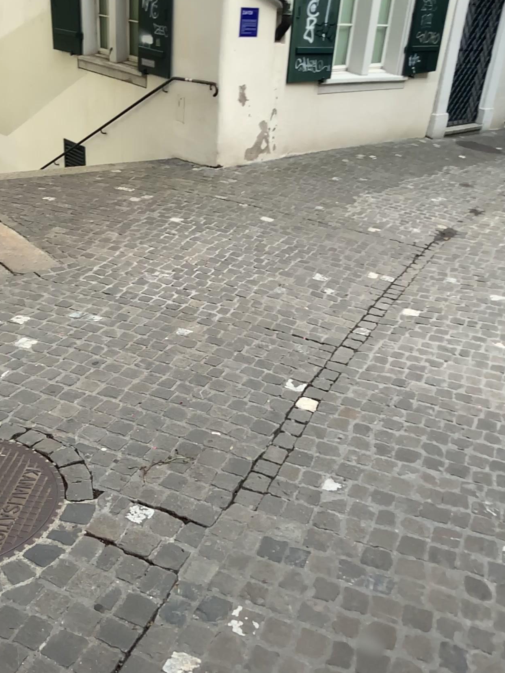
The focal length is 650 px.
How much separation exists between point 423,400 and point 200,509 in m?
1.40

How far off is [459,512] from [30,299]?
2.73 meters

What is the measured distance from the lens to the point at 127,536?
7.10ft

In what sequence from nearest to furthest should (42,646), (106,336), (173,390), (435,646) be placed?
(42,646) → (435,646) → (173,390) → (106,336)

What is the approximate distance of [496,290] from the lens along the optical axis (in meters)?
4.68

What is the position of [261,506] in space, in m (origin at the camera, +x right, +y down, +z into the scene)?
(0.03, 0.63, 2.40)

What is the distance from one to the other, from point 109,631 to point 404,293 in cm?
332

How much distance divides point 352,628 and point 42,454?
4.36 ft

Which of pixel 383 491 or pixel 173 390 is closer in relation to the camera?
pixel 383 491

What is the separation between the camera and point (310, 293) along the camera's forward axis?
174 inches

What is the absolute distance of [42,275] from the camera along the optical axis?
4289mm

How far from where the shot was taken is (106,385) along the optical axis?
121 inches

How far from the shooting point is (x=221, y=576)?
206 cm

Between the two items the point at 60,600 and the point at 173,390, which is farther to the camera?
the point at 173,390

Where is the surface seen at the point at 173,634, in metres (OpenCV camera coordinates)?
(-0.22, 0.84, 1.83)

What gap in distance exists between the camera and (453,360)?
367cm

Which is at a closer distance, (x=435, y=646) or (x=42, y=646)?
(x=42, y=646)

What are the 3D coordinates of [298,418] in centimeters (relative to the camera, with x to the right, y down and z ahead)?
(21, 38, 301)

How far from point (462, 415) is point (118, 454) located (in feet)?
5.37

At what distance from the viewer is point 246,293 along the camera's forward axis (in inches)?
170

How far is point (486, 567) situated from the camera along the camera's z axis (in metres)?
2.18

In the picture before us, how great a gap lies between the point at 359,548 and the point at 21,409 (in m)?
1.53

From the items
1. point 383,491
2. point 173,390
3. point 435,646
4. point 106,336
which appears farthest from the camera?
point 106,336
